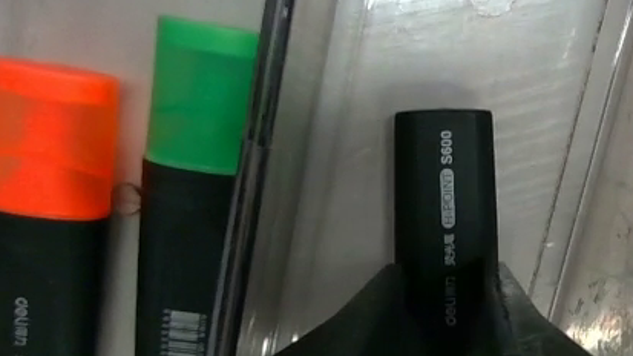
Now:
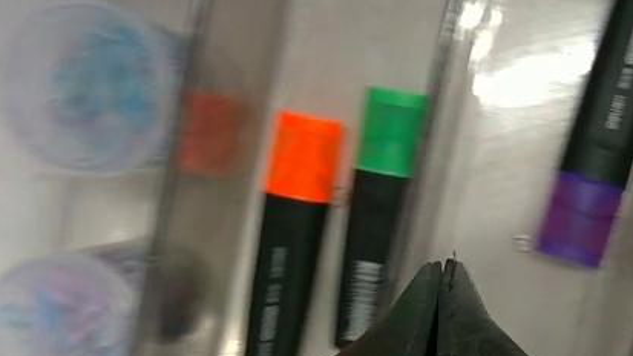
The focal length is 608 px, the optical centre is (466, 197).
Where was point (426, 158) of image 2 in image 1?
[272, 135]
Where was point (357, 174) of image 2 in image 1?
[150, 170]
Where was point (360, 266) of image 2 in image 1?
[171, 317]
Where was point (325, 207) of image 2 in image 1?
[104, 222]
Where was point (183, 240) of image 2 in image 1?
out of view
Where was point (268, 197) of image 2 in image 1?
out of view
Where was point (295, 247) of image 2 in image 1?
[51, 296]
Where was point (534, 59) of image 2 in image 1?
out of view
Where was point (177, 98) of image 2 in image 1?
out of view
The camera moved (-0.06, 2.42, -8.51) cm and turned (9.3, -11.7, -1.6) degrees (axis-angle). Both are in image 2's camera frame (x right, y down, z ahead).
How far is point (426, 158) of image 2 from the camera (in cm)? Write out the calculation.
Match in image 1: (272, 135)
Lens distortion: small
Corrected for the turn = (272, 135) rotated by (-9.3, 11.7, 1.6) degrees = (403, 231)
Shift in y = 231 - 158 = 73 px
Pixels from centre = 231 - 197 = 34 px
Depth = (focal length × move down - pixels from centre × move ahead) / shift = (608 × 2.42 - 34 × (-8.51)) / 73 = (1471.36 - (-289.34)) / 73 = 1760.7 / 73 = 24.1 cm
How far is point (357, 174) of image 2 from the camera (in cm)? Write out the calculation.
Match in image 1: (150, 170)
Lens distortion: small
Corrected for the turn = (150, 170) rotated by (-9.3, 11.7, 1.6) degrees = (293, 261)
Shift in y = 261 - 174 = 87 px
Pixels from centre = 261 - 197 = 64 px
Depth = (focal length × move down - pixels from centre × move ahead) / shift = (608 × 2.42 - 64 × (-8.51)) / 87 = (1471.36 - (-544.64)) / 87 = 2016 / 87 = 23.2 cm
